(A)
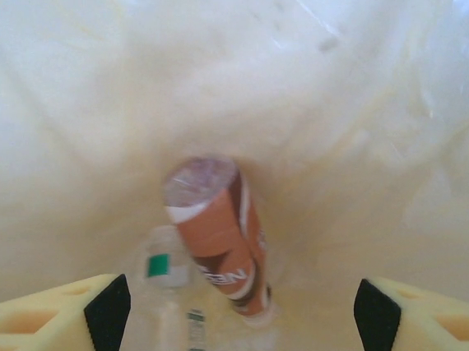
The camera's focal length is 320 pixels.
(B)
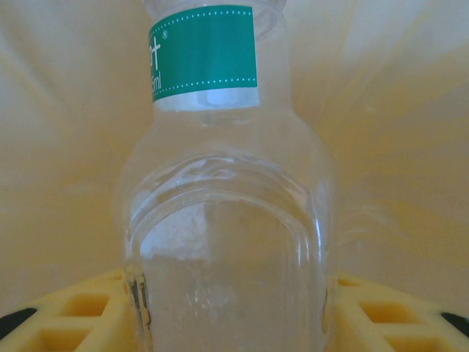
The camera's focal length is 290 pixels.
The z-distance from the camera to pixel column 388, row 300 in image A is 7.5cm.
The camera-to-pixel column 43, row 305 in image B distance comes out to 6.6cm.
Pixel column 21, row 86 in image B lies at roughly 28.8cm from the camera.
